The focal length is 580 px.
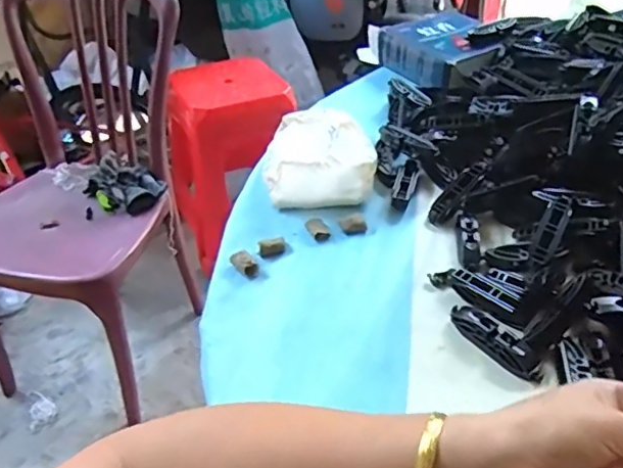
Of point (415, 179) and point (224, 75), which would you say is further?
point (224, 75)

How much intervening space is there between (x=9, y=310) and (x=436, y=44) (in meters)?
1.518

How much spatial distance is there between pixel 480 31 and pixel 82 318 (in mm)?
1321

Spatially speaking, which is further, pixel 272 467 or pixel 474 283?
pixel 474 283

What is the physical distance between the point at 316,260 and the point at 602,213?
0.850 feet

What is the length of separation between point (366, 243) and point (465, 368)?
16.0 cm

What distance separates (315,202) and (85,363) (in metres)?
1.238

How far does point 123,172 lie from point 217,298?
0.905m

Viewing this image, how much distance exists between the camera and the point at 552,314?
0.416 metres

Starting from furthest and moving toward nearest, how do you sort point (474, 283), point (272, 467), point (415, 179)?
point (415, 179) → point (474, 283) → point (272, 467)

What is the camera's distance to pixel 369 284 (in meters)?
0.480

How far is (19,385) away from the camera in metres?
1.517

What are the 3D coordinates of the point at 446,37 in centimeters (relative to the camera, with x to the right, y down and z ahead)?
(18.7, -27.0, 79.8)

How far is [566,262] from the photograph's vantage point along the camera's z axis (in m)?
0.487

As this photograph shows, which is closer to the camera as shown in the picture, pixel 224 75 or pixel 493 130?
pixel 493 130

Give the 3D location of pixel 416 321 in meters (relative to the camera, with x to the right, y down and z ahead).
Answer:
(0.082, 0.069, 0.444)

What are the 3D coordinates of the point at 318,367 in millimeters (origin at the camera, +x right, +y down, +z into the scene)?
(5, 96, 412)

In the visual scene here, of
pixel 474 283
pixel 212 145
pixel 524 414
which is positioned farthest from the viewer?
pixel 212 145

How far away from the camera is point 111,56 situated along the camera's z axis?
4.722ft

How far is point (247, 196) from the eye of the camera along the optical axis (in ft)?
1.938

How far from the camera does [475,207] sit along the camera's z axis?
0.564 metres

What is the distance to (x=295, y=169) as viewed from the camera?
1.812 feet

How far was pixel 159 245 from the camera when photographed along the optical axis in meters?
1.629
